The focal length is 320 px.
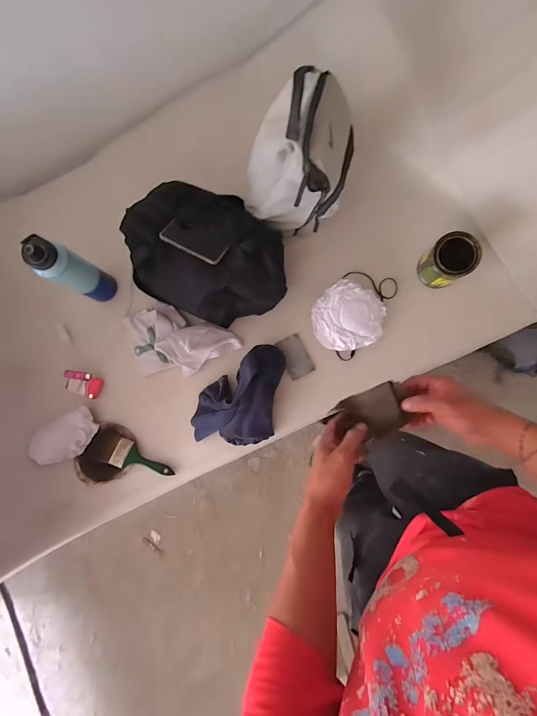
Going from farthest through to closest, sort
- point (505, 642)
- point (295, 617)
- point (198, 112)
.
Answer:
point (198, 112) → point (295, 617) → point (505, 642)

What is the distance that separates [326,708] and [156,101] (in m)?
1.229

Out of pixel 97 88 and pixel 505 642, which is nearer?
pixel 505 642

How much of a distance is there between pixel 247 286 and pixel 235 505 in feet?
3.368

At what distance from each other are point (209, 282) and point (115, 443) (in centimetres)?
51.9

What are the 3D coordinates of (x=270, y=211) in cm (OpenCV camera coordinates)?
(0.4, -36.9, 81.2)

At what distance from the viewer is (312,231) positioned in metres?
0.888

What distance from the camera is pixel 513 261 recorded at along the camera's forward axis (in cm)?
80.2

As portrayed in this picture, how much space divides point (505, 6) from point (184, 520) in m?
1.806

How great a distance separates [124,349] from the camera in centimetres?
97.0

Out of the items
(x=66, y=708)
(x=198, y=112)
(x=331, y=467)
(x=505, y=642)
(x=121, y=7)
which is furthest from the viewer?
(x=66, y=708)

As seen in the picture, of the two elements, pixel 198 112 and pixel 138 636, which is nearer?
pixel 198 112

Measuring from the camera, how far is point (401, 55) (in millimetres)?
780

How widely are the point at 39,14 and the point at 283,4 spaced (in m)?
0.586

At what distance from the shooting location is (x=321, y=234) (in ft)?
2.953

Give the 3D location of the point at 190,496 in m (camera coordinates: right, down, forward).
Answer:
(-0.336, 0.598, 1.395)

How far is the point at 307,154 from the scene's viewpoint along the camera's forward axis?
60.9 cm

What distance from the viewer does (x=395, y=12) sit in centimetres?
76.5

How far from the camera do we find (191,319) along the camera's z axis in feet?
3.066

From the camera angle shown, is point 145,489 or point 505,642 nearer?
point 505,642

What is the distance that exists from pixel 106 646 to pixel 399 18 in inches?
93.48

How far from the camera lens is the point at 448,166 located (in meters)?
0.807

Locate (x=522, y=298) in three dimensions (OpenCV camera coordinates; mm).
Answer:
(648, -152, 824)
